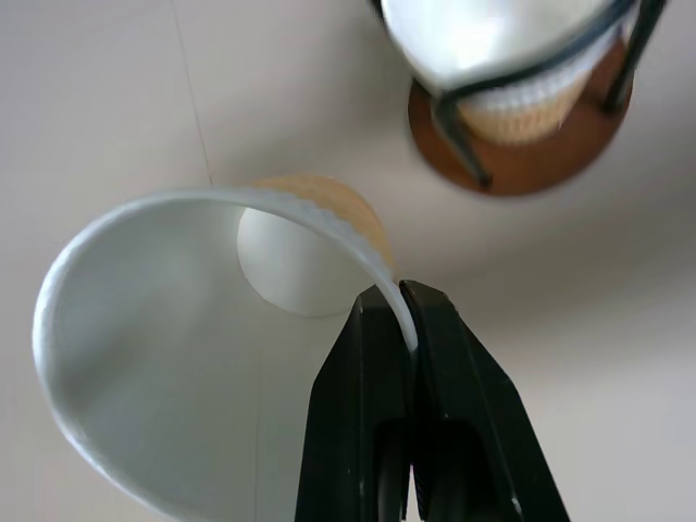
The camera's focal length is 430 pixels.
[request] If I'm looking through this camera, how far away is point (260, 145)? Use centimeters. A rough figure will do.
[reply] Approx. 28 cm
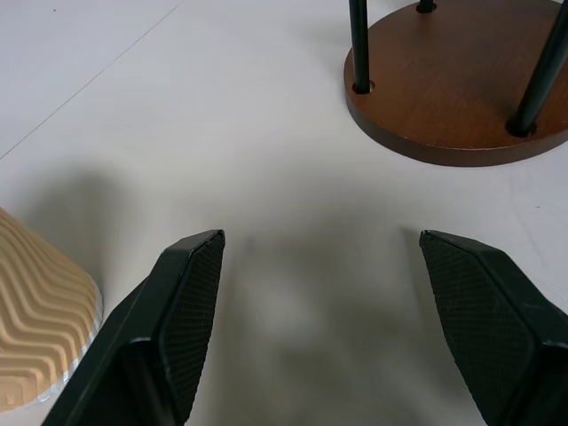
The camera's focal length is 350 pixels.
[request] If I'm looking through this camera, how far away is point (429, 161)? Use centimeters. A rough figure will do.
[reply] Approx. 14 cm
